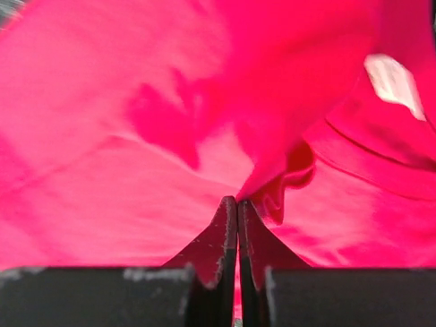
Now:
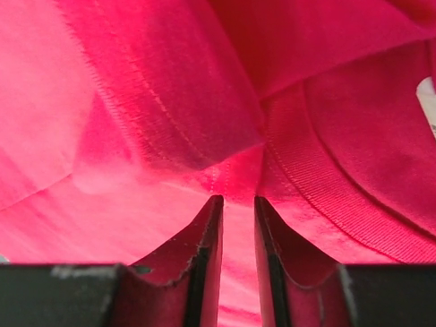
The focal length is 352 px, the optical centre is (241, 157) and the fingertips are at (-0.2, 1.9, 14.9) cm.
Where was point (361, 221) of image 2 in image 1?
[337, 153]
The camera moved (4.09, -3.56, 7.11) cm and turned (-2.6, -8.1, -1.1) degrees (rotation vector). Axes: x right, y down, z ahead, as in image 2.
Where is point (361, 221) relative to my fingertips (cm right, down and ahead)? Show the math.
In image 1: (337, 153)
Lens distortion: small
With the camera's turn undone = (337, 153) rotated by (2.6, 8.1, 1.1) degrees = (393, 139)
Disparity in y = 139 - 221 = -82 px
Pixels from centre = 139 - 157 = -18 px
Depth = (focal length × move down - pixels from centre × move ahead) / disparity = (352 × (-3.56) - (-18) × 7.11) / (-82) = (-1253.12 - (-127.98)) / (-82) = -1125.14 / (-82) = 13.7 cm
Right of the camera = (x - centre x) × depth / focal length = (361 - 241) × 13.7 / 352 = 4.7 cm
Down from the camera = (y - centre y) × depth / focal length = (221 - 157) × 13.7 / 352 = 2.5 cm
Offset = (right, down, depth) - fingertips = (4.7, 2.5, 13.7) - (-0.2, 1.9, 14.9) = (4.9, 0.6, -1.2) cm
Between the fingers? maybe
